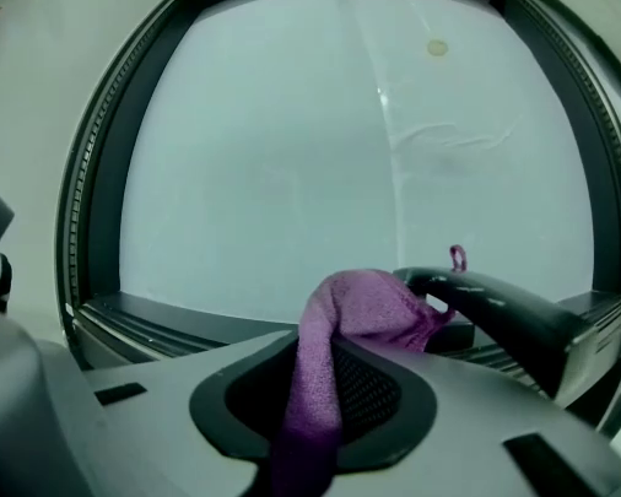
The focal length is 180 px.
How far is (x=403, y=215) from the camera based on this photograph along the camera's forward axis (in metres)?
0.16

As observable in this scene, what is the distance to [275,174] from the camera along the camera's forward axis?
180 mm

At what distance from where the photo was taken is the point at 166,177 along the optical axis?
20.8 centimetres

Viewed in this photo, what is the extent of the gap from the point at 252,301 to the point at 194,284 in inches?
3.02

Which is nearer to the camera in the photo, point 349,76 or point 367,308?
point 367,308

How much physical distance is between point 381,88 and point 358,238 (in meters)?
0.18

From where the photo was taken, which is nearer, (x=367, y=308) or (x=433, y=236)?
(x=367, y=308)

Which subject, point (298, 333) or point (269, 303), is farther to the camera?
point (269, 303)

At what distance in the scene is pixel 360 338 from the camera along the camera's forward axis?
9.5 centimetres

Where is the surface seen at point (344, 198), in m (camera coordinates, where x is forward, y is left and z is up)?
(0.168, -0.031, 0.047)

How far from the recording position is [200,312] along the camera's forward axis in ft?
0.63

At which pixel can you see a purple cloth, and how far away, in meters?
[346, 313], 0.101 meters

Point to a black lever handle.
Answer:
(509,313)

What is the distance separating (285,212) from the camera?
177mm

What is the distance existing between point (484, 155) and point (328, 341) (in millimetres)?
242

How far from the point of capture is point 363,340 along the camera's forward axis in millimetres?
93

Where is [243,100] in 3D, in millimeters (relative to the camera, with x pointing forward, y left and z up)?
(190, 87, 185)

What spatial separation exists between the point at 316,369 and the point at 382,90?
266 mm

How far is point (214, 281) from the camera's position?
19.1 cm
